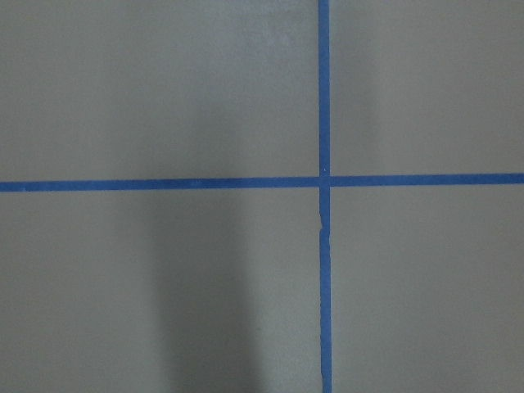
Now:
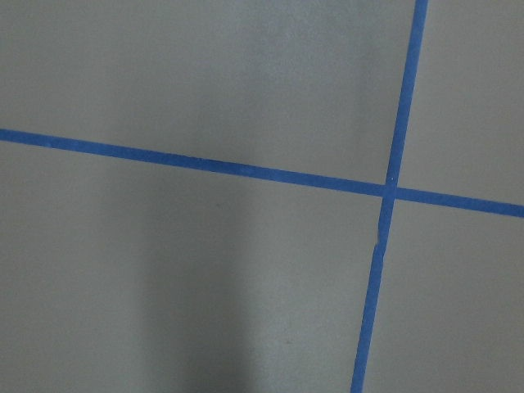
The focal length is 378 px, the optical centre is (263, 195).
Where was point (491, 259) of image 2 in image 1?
[424, 226]
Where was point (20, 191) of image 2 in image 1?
out of view
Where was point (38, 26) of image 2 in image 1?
out of view
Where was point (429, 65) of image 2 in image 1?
[339, 69]
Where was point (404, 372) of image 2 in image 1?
[366, 340]
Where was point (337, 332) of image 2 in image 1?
[300, 312]
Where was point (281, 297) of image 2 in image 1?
[245, 289]
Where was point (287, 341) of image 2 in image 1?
[258, 328]
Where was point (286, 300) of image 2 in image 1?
[250, 291]
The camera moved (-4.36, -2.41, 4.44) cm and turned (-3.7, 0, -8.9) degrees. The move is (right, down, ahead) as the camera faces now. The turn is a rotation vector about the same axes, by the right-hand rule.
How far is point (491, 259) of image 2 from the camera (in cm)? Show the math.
In image 1: (424, 226)
Lens distortion: small
Corrected for the turn = (424, 226) rotated by (3.7, 0, 8.9) degrees = (418, 226)
Parallax in x = 418 − 491 = -73 px
Pixels from centre = 418 − 263 = 155 px
Depth = (focal length × move right − pixels from centre × move ahead) ÷ parallax = (378 × (-4.36) − 155 × 4.44) ÷ (-73) = (-1648.08 − 688.2) ÷ (-73) = -2336.28 ÷ (-73) = 32.0 cm
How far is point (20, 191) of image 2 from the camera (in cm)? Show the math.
In image 1: out of view, so can't triangulate
Depth ≈ 32.0 cm
